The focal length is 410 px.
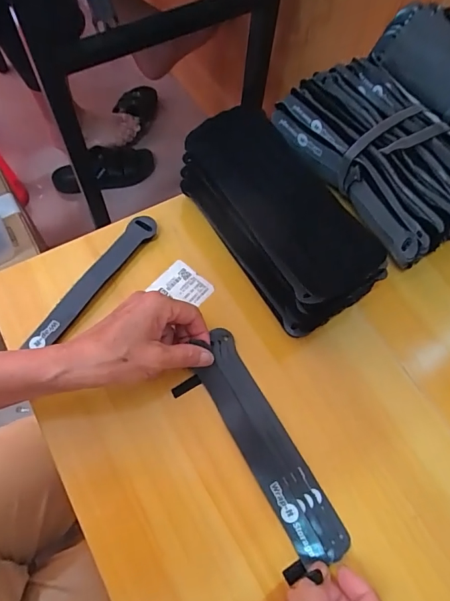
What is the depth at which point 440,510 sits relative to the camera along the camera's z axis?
33.1 cm

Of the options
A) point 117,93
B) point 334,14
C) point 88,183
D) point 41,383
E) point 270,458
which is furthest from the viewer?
point 117,93

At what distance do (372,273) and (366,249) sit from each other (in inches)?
0.82

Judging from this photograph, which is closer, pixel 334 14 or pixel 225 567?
pixel 225 567

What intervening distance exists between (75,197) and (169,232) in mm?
774

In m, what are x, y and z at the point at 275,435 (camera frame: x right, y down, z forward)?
(0.042, 0.113, 0.343)

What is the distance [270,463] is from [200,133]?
0.299 metres

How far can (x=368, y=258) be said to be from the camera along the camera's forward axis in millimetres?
338

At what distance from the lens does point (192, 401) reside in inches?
13.90

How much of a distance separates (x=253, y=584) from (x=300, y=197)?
0.308 metres

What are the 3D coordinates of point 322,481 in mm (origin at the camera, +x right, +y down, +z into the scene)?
(78, 145, 330)

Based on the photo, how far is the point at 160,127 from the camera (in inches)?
46.16

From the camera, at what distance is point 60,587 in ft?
1.237

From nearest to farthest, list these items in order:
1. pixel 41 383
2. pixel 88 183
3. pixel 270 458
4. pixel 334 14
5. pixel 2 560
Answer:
pixel 41 383 < pixel 270 458 < pixel 2 560 < pixel 334 14 < pixel 88 183

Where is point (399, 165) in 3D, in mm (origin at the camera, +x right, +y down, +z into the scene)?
(160, -123, 375)

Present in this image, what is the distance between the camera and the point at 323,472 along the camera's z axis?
1.097 ft

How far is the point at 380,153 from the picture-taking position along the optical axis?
1.243 feet

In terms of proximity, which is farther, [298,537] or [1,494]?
[1,494]

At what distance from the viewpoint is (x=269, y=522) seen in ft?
1.047

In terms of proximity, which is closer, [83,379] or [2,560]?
[83,379]

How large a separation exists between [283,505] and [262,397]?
0.278 feet

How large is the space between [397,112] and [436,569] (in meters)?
0.393

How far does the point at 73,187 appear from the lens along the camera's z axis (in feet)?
3.547
